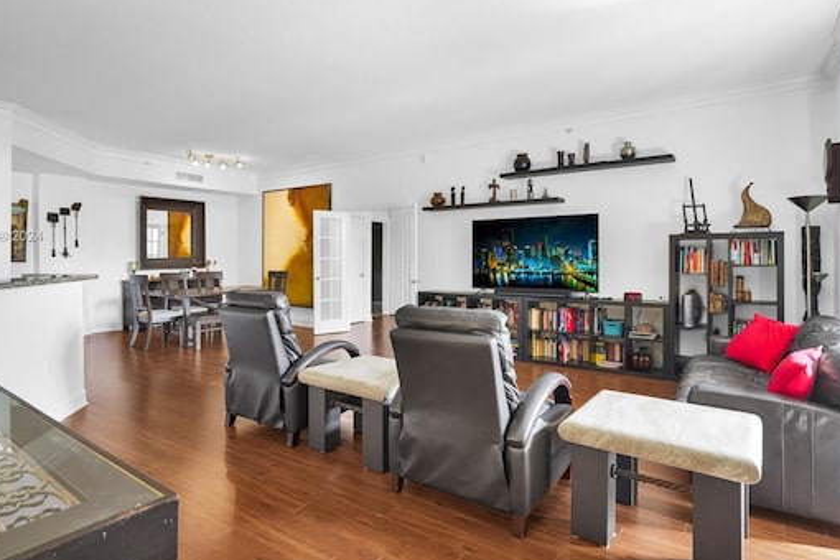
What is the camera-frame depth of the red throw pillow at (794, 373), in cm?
258.0
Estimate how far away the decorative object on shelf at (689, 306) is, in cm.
515.6
